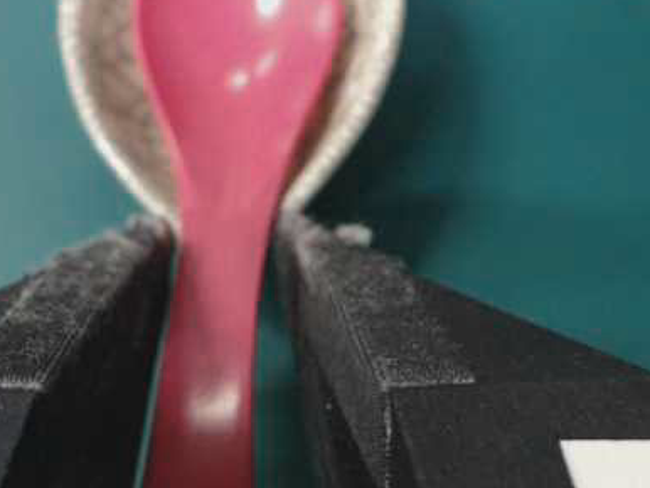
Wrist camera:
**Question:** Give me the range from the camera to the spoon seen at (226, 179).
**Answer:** 18.5 centimetres

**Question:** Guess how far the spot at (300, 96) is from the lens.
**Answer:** 19.4 centimetres

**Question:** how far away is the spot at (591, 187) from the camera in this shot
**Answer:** 20.8 centimetres

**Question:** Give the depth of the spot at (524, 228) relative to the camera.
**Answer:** 20.4 centimetres

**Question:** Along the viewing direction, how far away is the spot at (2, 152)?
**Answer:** 21.4 centimetres

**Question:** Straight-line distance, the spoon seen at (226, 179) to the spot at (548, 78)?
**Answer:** 7.4 centimetres

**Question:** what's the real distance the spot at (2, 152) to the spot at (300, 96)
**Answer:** 6.4 centimetres

